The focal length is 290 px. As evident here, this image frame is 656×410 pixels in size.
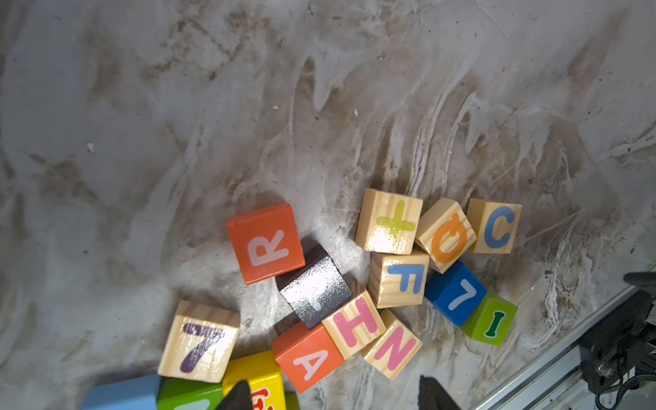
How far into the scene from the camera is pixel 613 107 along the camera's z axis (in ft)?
0.653

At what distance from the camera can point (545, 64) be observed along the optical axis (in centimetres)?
17.7

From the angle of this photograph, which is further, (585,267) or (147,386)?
(585,267)

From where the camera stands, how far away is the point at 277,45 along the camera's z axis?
0.135m

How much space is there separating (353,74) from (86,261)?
0.146 meters

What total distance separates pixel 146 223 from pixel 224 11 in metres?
0.091

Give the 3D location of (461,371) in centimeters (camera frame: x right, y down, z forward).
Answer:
(10.2, 12.0, 20.5)

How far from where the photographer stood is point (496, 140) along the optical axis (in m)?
0.177

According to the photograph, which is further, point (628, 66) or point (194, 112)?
point (628, 66)

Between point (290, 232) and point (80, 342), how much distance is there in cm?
10.8

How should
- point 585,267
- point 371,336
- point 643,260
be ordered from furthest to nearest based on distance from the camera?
point 643,260
point 585,267
point 371,336

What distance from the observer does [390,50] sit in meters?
0.149

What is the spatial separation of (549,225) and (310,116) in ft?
0.621

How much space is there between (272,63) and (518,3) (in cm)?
14.1

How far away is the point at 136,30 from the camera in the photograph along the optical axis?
12.1 centimetres

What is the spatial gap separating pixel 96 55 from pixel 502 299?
24.4 centimetres

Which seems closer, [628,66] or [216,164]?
[216,164]

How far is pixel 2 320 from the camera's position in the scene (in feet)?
0.403

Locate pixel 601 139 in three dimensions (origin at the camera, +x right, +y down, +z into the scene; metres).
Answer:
(0.196, -0.043, 0.202)

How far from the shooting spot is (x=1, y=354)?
125mm

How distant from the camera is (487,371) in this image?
214mm

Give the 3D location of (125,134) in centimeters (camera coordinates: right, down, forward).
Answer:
(-8.3, -2.7, 12.5)

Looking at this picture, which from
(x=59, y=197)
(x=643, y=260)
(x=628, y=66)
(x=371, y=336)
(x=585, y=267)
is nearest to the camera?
(x=59, y=197)
